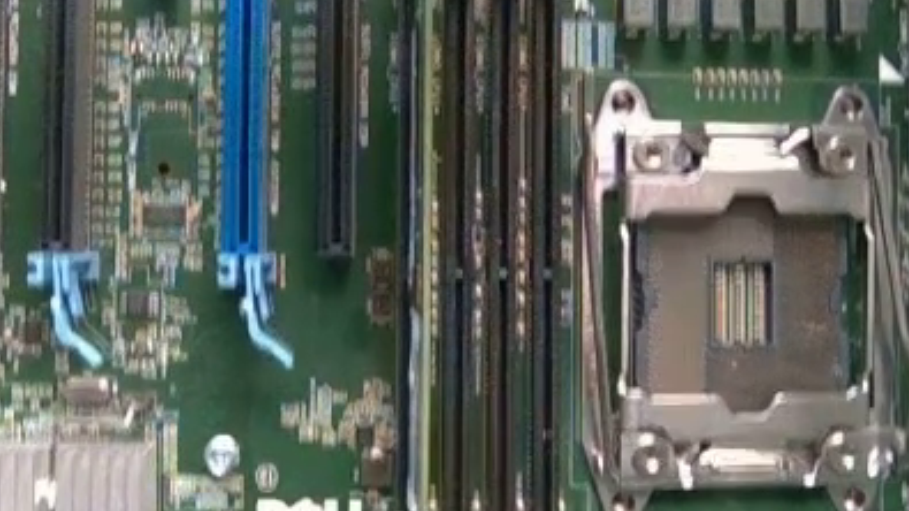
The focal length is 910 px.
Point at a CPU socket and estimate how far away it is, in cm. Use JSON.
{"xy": [739, 302], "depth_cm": 21.4}
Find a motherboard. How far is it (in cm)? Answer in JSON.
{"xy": [178, 408], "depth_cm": 20.9}
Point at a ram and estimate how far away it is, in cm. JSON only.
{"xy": [429, 224], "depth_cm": 21.1}
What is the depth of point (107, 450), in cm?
20.3
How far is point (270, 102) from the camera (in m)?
0.212
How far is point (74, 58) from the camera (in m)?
0.205
